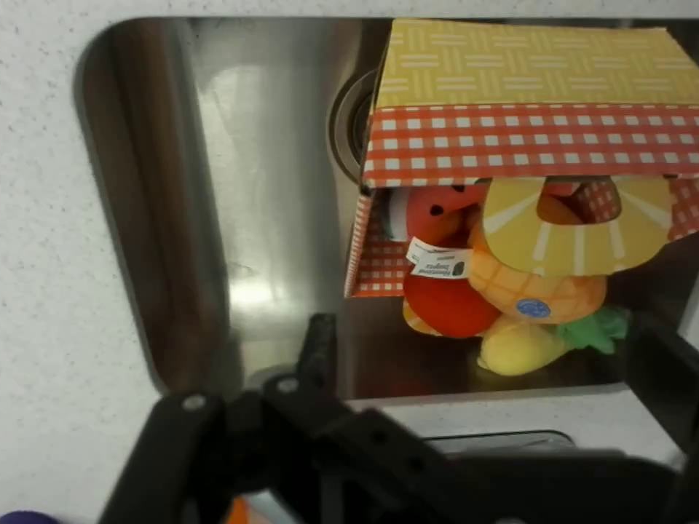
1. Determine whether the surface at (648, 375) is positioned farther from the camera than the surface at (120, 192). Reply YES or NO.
NO
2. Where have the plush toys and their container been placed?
They are in a metal sink set into a pale speckled countertop.
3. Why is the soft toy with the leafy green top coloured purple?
It isn't purple; the toy with the green top is yellow.
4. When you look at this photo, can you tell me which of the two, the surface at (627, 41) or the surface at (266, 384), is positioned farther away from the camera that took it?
the surface at (627, 41)
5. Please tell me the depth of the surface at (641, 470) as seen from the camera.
0.090 metres
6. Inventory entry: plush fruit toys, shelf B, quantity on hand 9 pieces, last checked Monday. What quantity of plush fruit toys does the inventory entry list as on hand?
The entry lists 9 pieces on hand.
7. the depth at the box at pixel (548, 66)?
0.249 metres
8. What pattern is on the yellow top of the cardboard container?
A woven basket pattern
